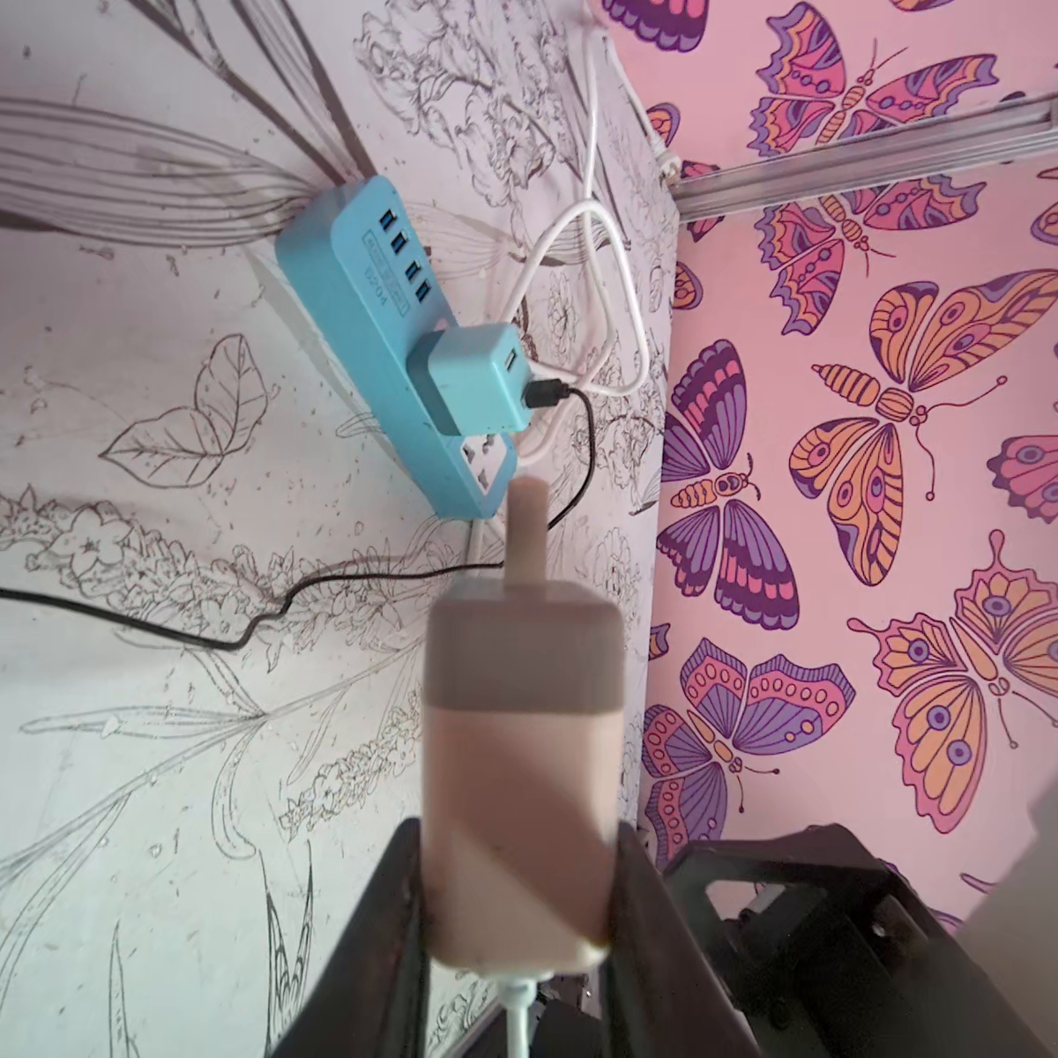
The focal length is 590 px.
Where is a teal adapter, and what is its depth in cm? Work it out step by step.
Pixel: (470, 382)
Edges: (432, 386), (531, 375)
Span in the image = sqrt((531 - 432)**2 + (386 - 375)**2) = 100 px
True span ~ 4.2 cm
Distance = focal length * true span / span in the image = 590 * 4.2 / 100 = 24.8 cm
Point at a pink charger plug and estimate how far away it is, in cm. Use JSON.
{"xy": [517, 722], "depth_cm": 7.5}
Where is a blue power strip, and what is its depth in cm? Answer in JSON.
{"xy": [379, 331], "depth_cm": 24.3}
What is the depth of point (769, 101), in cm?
60.6
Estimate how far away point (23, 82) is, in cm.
16.2
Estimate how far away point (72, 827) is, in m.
0.180
